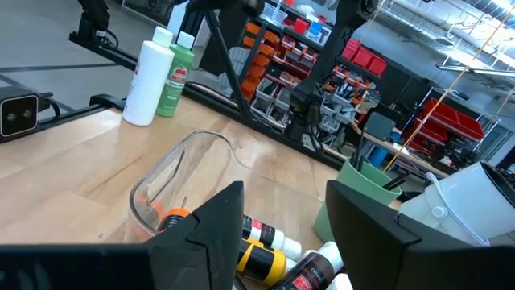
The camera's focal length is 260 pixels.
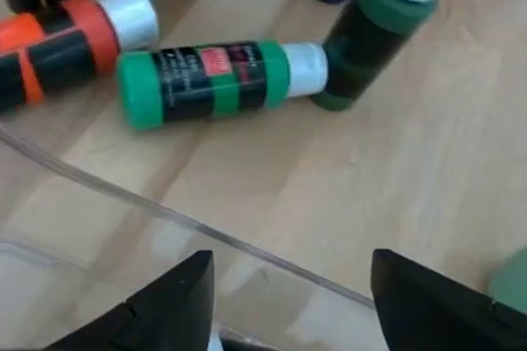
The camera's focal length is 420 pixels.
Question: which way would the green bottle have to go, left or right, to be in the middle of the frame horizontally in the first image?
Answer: right

